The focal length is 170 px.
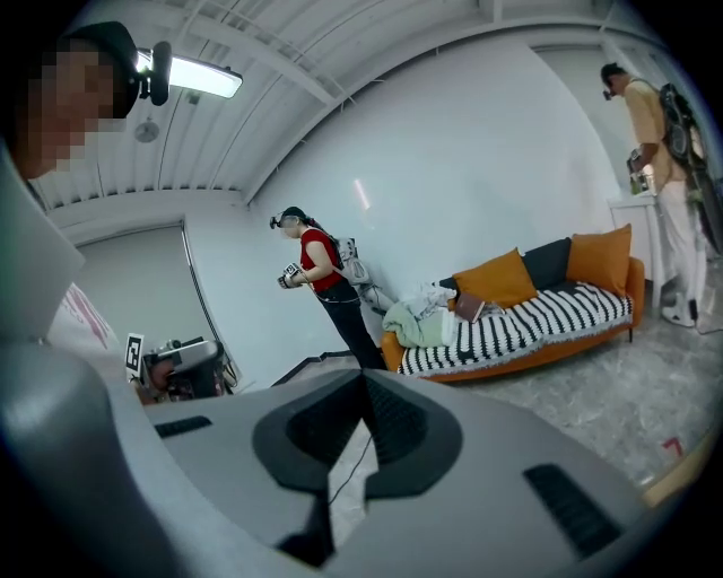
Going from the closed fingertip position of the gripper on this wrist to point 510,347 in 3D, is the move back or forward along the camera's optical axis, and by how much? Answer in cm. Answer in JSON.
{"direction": "forward", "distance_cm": 54.1}

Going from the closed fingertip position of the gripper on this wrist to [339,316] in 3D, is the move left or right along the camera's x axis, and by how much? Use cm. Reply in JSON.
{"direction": "left", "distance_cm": 16.1}

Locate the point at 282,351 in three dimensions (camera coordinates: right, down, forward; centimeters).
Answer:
(-108.0, 89.8, 205.9)

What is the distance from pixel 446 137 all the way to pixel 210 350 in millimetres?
1718

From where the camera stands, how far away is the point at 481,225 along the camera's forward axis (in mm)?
1086

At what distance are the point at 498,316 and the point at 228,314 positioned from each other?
96.99 inches

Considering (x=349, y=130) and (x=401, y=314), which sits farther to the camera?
(x=349, y=130)

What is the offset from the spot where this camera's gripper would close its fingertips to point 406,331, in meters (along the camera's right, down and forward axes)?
(0.260, 0.228, 0.877)

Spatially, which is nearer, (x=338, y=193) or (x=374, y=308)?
(x=374, y=308)

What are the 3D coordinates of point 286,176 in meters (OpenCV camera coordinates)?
(-0.947, -1.320, 1.768)

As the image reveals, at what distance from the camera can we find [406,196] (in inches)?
50.58

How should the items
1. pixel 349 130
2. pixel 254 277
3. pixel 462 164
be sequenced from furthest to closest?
pixel 254 277 > pixel 349 130 > pixel 462 164

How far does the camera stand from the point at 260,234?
87.86 inches

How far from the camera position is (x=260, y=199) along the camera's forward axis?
2055mm

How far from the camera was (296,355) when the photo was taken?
7.279ft

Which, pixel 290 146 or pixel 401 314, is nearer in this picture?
pixel 401 314

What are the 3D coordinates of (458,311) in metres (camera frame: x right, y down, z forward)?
(0.652, 0.184, 1.083)

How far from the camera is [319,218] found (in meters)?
1.710

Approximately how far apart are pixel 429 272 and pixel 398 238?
39.2 centimetres

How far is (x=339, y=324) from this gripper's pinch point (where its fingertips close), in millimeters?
1102

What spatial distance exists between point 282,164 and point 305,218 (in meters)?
1.336

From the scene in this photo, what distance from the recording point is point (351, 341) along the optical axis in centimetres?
120.4

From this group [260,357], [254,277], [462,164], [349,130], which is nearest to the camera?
[462,164]

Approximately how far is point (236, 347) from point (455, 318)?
2147 mm

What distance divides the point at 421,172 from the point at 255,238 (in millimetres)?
2259

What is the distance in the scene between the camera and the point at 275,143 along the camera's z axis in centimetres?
149.9

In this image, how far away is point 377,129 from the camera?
1.200 metres
